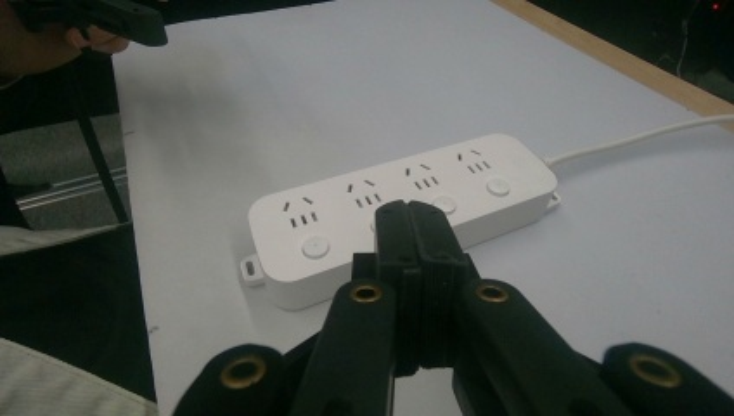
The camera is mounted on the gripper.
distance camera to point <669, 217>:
28.0cm
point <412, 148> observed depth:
32.5cm
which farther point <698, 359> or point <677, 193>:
point <677, 193>
